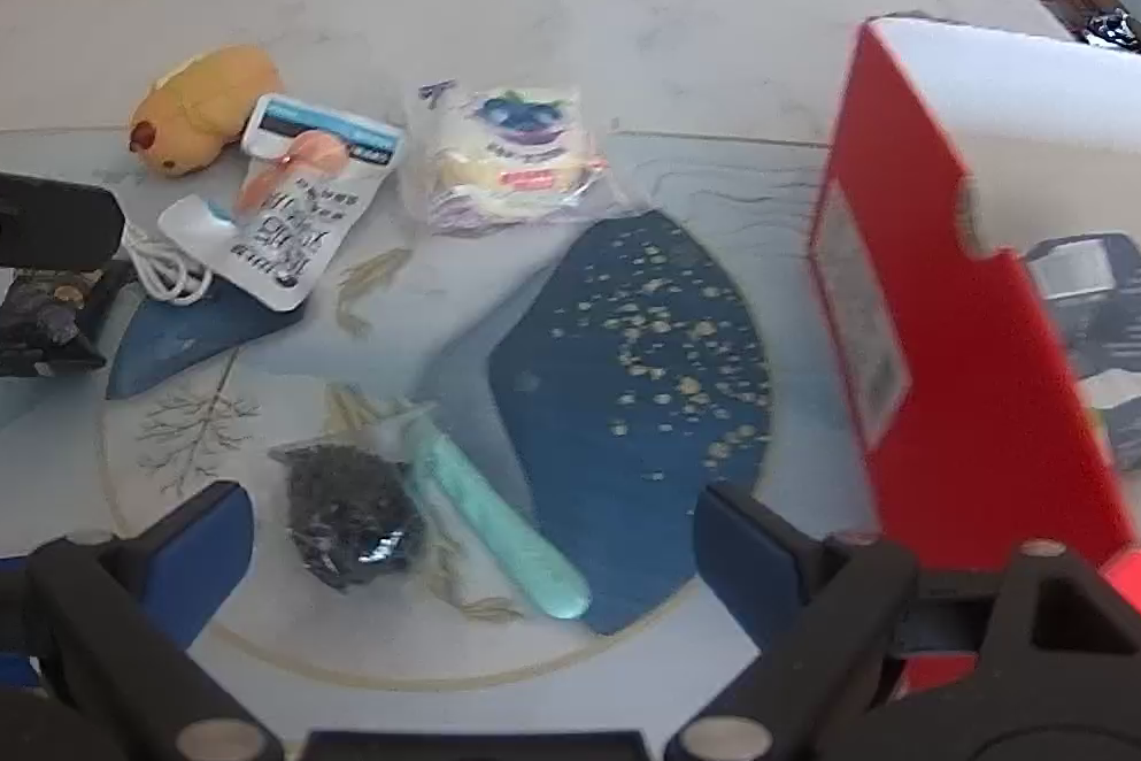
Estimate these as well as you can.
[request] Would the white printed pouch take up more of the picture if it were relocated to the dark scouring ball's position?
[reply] Yes.
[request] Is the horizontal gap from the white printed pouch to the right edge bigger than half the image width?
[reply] Yes.
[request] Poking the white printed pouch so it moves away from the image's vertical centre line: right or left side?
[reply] Right.
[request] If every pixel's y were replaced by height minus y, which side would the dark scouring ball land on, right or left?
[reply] Left.
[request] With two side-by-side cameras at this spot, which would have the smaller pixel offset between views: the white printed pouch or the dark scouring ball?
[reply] The white printed pouch.
